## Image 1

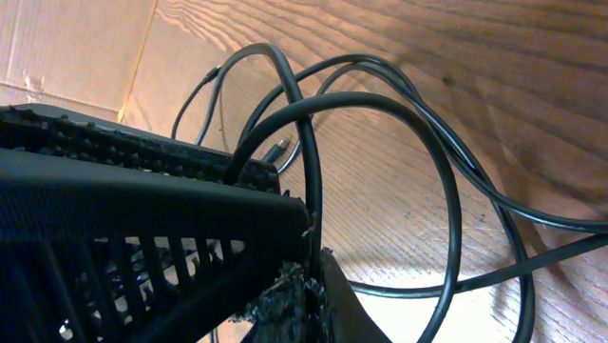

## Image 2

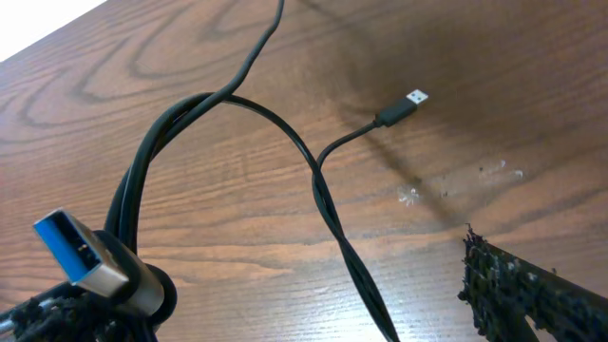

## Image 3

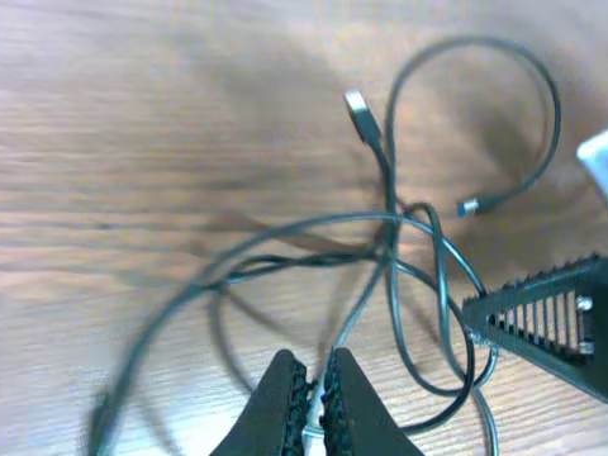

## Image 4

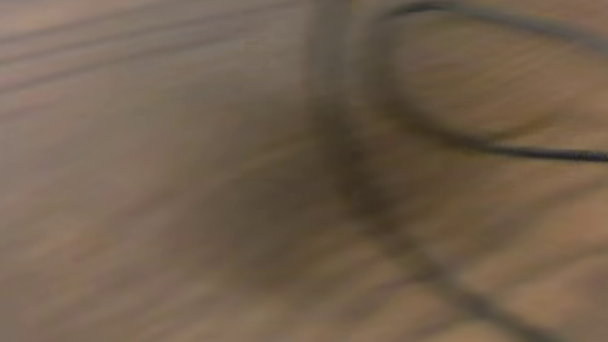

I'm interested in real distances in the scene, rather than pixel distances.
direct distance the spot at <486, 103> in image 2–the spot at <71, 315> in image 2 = 25.1 centimeters
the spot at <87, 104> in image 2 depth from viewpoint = 37.1 centimeters
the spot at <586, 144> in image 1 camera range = 12.5 centimeters
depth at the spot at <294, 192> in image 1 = 25.2 centimeters
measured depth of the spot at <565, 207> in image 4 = 25.4 centimeters
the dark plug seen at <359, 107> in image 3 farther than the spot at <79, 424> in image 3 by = 8.5 centimeters
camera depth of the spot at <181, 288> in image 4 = 24.4 centimeters
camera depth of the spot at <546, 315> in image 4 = 23.4 centimeters
